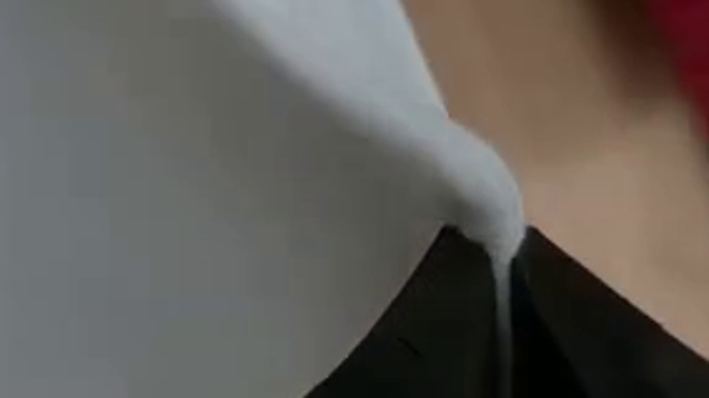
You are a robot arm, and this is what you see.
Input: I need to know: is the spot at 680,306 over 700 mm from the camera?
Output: No.
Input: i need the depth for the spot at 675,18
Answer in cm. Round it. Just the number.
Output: 37
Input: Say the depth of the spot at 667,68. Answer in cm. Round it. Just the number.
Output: 43
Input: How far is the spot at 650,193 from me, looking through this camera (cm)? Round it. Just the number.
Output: 41
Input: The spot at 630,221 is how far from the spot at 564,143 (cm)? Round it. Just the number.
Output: 6
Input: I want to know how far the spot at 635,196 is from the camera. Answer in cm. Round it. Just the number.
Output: 40
